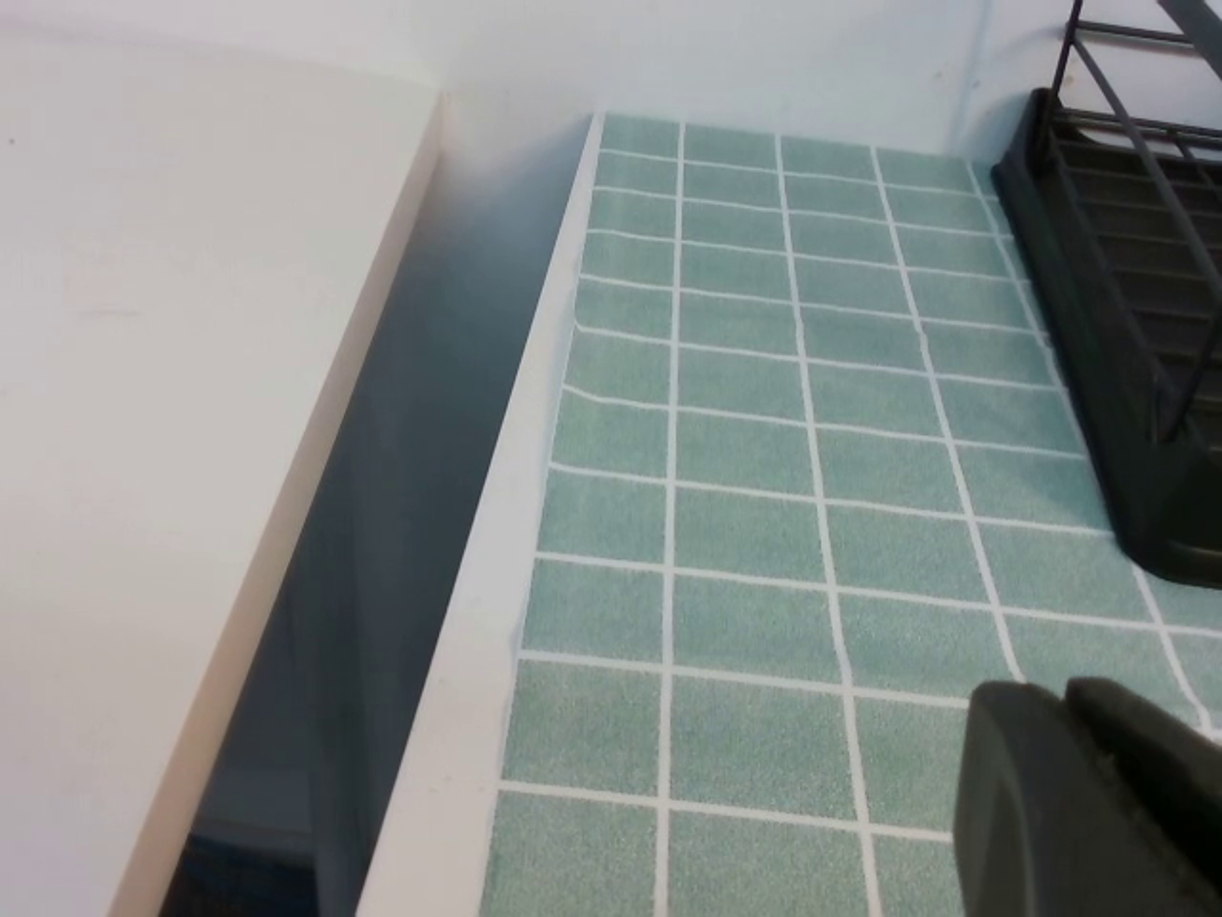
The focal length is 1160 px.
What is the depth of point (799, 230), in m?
0.56
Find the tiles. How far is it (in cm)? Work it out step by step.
Pixel: (764, 480)
Opposite edges: (541, 515), (1124, 556)
Apparent span = sqrt((1124 - 541)^2 + (556 - 515)^2) = 584 px
Actual span ≈ 19.7 cm
Distance from the camera = focal length * actual span / apparent span = 1160 * 19.7 / 584 = 39.1 cm
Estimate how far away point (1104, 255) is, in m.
0.49
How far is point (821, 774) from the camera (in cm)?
31.6
